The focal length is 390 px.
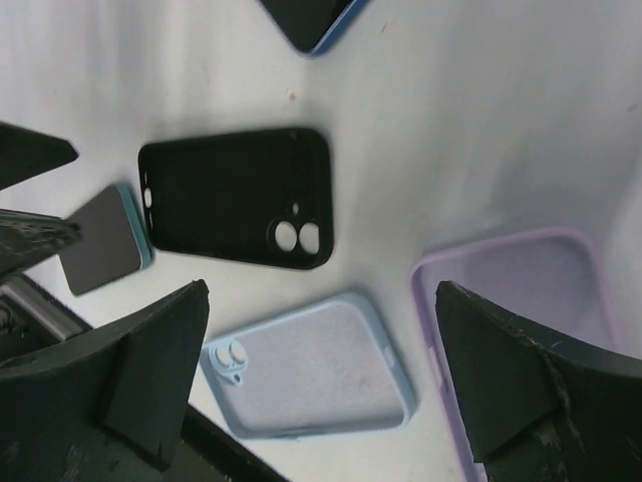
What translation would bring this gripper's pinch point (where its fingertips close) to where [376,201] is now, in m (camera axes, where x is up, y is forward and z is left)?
(0.037, 0.042, -0.026)

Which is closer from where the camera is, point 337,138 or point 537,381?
point 537,381

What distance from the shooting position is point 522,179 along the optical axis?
15.4cm

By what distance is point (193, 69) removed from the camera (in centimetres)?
24.1

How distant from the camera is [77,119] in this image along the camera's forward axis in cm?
32.7

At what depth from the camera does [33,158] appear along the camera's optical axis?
0.24 m

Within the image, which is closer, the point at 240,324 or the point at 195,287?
the point at 195,287

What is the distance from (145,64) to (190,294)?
0.21 m

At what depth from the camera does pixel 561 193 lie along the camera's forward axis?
0.15 m

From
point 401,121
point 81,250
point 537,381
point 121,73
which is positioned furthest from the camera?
point 81,250

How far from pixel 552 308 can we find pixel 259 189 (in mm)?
157

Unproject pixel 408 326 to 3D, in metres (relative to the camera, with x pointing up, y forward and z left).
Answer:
(-0.041, 0.195, -0.041)

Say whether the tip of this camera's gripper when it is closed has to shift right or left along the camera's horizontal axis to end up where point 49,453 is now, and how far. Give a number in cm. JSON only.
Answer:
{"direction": "left", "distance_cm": 4.6}

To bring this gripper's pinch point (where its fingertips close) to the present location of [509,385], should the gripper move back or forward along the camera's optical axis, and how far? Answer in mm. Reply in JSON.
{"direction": "back", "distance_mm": 59}

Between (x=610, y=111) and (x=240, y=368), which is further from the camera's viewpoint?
(x=240, y=368)

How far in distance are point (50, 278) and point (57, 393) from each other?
437 mm

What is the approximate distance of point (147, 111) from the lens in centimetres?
27.4

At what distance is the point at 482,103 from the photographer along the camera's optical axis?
0.514 feet

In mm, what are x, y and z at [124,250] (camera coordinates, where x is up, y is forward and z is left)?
(-5, 307, 158)

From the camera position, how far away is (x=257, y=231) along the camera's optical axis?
0.767 ft

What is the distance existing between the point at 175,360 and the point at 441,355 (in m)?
0.13

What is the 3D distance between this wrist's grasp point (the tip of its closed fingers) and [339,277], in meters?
0.06

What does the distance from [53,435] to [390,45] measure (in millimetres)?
177

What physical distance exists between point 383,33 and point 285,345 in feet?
0.58

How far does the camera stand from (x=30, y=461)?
6.4 cm

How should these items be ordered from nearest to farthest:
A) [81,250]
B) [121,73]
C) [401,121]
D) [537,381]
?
1. [537,381]
2. [401,121]
3. [121,73]
4. [81,250]

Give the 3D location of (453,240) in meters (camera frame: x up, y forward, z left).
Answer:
(0.001, 0.174, -0.057)
